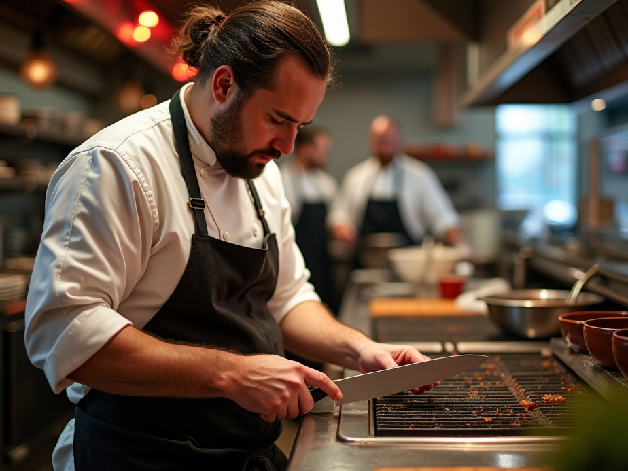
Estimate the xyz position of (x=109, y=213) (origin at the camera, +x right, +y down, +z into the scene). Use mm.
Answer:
(-353, -37, 1055)

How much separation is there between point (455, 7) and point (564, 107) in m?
0.61

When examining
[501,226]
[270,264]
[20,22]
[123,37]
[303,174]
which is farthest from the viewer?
[501,226]

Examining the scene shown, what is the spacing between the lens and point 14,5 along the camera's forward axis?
12.3 feet

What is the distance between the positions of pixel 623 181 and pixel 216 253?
185cm

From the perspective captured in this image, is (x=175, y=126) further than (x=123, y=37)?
No

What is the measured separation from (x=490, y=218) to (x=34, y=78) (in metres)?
4.55

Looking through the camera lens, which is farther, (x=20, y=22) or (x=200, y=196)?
(x=20, y=22)

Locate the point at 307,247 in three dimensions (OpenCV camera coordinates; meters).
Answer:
(-0.05, 0.09, 4.86)

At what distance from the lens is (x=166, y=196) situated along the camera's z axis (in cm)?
118

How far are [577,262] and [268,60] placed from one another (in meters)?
1.43

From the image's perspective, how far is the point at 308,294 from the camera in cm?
158

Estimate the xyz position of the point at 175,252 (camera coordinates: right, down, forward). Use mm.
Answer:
(-264, 32, 1174)

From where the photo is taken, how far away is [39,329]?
3.35 feet

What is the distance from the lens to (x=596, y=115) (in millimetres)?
3481

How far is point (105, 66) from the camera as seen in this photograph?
6127 millimetres

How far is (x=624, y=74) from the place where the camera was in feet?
5.84

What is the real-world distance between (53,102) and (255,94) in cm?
470

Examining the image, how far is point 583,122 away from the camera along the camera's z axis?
351 cm

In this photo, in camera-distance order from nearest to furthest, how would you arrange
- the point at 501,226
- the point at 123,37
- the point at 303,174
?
the point at 123,37, the point at 303,174, the point at 501,226

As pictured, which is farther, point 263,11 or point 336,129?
point 336,129

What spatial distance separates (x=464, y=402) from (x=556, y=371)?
316 mm

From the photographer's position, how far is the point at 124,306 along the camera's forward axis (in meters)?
1.16
